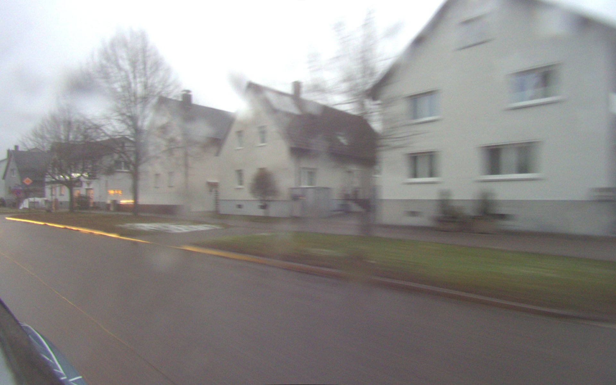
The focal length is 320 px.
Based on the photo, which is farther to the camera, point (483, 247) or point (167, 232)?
point (167, 232)

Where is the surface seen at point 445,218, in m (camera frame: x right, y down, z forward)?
(5.56, 1.05, 12.48)

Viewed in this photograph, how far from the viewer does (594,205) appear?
417 inches

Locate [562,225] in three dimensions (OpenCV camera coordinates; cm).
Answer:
(899, 115, 1112)

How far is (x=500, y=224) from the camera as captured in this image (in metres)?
11.7

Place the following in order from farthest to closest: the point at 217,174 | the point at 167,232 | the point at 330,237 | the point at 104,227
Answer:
the point at 217,174, the point at 104,227, the point at 167,232, the point at 330,237

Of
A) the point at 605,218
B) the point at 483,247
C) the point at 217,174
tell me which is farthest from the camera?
the point at 217,174

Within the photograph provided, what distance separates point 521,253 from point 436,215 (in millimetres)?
6927

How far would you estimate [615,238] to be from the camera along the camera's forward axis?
33.0ft

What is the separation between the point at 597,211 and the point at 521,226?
2.18m

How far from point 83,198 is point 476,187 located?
41.6 metres

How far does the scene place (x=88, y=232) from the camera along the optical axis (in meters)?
15.3

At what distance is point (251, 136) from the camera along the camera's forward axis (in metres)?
22.8

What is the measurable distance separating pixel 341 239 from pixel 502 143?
8252mm

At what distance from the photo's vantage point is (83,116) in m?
19.0

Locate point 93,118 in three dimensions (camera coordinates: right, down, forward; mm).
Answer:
(-13724, -4646, 20902)

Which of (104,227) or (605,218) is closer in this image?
(605,218)

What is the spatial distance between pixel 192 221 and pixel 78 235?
5342 mm

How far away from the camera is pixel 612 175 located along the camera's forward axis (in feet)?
33.8

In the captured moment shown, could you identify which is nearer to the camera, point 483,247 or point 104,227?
point 483,247

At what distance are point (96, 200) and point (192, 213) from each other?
20.4 meters

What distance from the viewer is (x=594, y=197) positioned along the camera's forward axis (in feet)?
34.7

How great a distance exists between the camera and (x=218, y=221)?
1840cm
